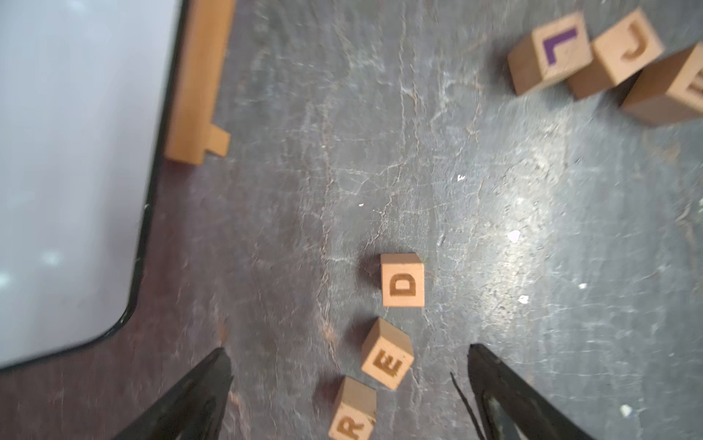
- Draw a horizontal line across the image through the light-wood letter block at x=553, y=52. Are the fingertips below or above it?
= below
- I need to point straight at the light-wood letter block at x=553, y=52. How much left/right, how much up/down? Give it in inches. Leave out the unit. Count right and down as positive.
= +5, -4
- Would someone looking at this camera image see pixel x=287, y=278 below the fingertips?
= no
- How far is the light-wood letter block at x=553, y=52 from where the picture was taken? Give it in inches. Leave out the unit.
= 6
